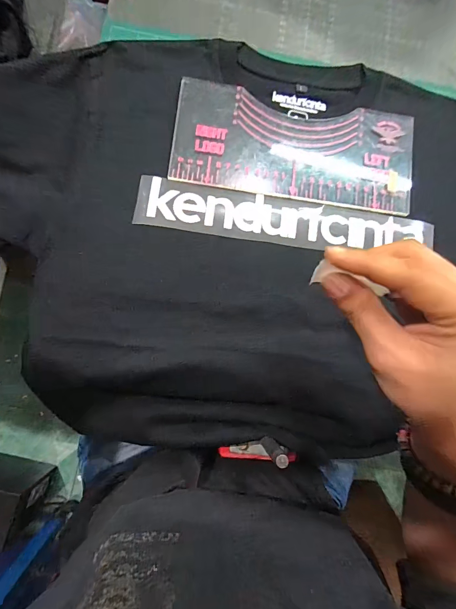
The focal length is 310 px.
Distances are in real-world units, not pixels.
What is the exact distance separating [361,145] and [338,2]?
19.4 centimetres

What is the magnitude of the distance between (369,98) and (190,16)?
22.3 centimetres

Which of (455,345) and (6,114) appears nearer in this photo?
(455,345)

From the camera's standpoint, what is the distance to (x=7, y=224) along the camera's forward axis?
295 millimetres

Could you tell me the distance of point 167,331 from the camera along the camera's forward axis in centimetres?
30.8

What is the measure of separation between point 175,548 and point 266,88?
1.465 feet

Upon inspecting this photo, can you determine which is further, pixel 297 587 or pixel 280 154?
pixel 280 154

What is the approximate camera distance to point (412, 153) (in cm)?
35.1

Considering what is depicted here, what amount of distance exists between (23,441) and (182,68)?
1.26 m

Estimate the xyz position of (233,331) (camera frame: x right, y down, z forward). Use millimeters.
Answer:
(5, 27, 311)

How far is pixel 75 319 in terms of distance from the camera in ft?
0.96

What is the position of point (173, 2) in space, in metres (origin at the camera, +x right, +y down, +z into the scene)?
(-0.062, -0.343, 0.359)

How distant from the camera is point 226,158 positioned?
329 millimetres

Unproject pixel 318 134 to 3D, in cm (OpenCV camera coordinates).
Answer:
(9.8, -18.4, 34.3)

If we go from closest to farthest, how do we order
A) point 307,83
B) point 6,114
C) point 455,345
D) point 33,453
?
point 455,345, point 6,114, point 307,83, point 33,453

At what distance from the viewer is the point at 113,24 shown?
340 millimetres

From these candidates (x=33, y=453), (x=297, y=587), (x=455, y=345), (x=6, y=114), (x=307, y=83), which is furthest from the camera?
(x=33, y=453)

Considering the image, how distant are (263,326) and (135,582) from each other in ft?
0.71

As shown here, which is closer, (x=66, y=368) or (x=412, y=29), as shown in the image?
(x=66, y=368)

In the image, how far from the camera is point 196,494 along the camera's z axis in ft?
1.02

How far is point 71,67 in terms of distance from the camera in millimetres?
319

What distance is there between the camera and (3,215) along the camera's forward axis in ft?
0.97

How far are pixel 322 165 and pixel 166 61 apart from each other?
199mm
